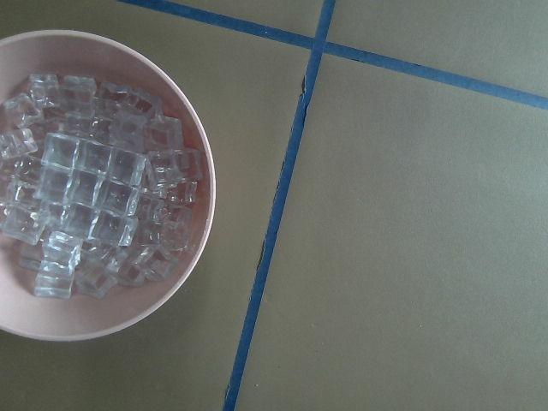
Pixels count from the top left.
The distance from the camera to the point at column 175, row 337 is 14 inches.
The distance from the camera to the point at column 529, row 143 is 14 inches.
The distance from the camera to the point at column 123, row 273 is 12 inches.
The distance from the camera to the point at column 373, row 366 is 14 inches.
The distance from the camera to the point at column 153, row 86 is 11 inches.
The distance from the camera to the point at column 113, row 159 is 12 inches.
